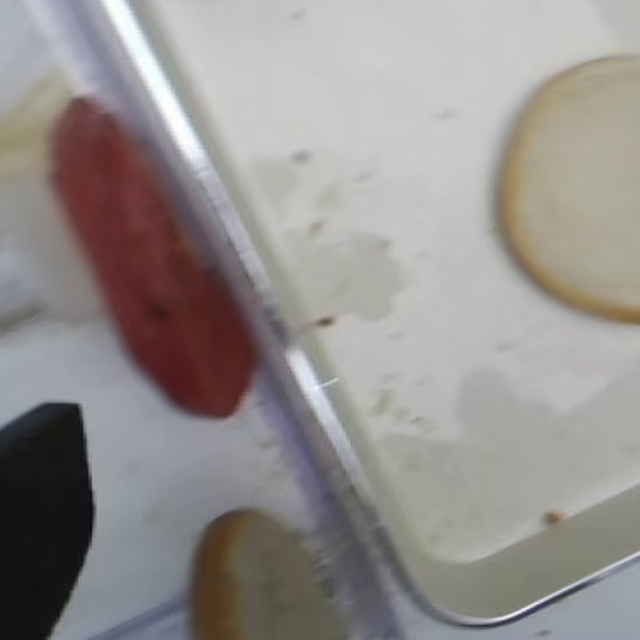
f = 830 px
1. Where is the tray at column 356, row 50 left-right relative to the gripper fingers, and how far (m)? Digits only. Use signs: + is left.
0.010
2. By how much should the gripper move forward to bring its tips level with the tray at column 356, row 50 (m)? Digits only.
0.172
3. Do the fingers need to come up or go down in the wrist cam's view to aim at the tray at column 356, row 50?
up
